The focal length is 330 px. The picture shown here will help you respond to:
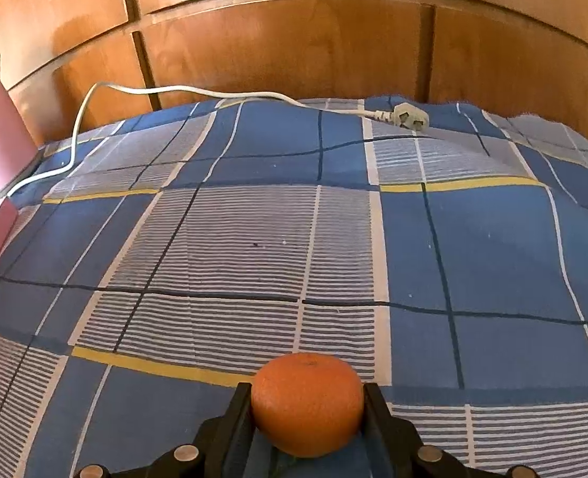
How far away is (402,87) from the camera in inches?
15.11

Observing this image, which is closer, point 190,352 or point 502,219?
point 190,352

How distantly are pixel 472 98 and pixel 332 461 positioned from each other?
45.3 cm

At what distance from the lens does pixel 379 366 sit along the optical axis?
0.127 m

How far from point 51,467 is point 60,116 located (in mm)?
581

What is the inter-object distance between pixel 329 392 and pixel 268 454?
40mm

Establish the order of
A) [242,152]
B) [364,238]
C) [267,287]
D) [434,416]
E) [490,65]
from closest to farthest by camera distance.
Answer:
[434,416] < [267,287] < [364,238] < [242,152] < [490,65]

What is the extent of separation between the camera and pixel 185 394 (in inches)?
4.87

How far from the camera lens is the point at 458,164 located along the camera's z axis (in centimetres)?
21.3

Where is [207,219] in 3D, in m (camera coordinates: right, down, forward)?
(-0.059, -0.015, 0.219)

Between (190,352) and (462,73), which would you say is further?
(462,73)

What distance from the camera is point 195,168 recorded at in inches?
10.87

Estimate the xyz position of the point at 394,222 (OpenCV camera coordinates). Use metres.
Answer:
(0.063, -0.012, 0.199)

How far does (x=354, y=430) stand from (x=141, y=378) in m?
0.101

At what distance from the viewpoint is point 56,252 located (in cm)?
21.5

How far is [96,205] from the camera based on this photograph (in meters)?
0.257

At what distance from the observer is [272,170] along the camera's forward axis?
0.844 ft

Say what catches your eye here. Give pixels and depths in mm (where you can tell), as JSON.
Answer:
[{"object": "cord", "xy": [190, 89]}, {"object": "panelled wall", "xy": [304, 37], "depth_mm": 359}, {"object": "matt woven checked cloth", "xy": [499, 254], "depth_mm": 173}]
